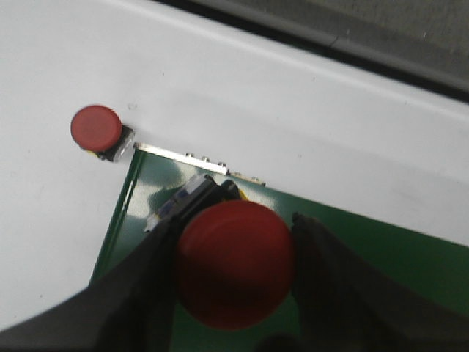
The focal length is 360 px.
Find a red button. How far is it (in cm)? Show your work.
Pixel: (97, 126)
Edge pixels: (79, 111), (113, 145)
Span in pixels = sqrt((113 - 79)^2 + (145 - 111)^2) = 48 px
Physical span: about 3.7 cm
Depth = focal length * physical span / span in pixels = 360 * 3.7 / 48 = 27.8 cm
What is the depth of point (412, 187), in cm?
39.3
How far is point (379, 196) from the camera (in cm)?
38.6
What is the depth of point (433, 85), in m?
0.41
